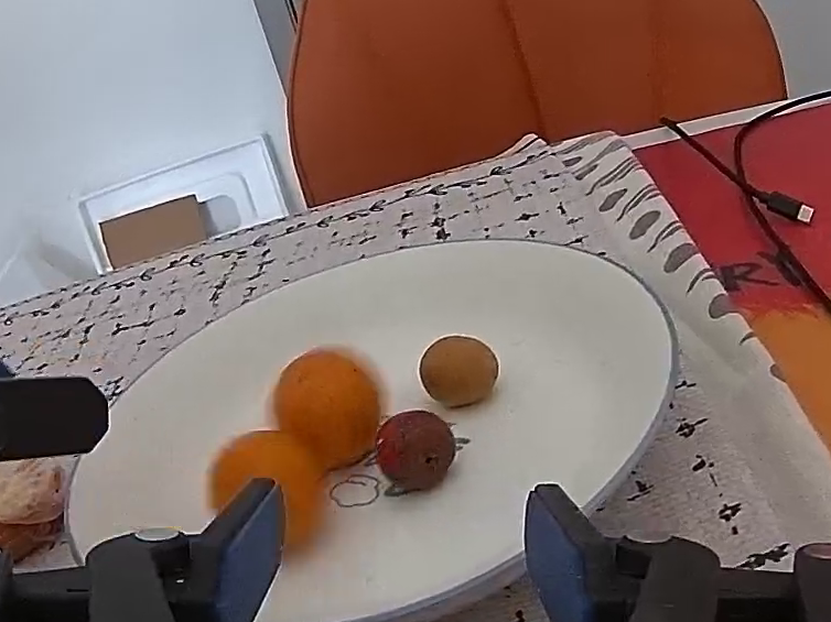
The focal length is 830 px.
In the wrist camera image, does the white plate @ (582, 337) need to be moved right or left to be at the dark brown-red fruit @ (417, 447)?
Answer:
left
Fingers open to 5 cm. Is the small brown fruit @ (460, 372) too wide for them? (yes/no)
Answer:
No.
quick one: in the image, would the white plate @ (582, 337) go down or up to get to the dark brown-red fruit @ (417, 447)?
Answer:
down
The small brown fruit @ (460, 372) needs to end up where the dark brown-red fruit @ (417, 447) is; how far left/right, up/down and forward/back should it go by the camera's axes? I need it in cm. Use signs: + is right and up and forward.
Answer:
(-1.6, -2.1, -3.2)
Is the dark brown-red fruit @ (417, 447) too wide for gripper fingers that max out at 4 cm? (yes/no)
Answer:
No.
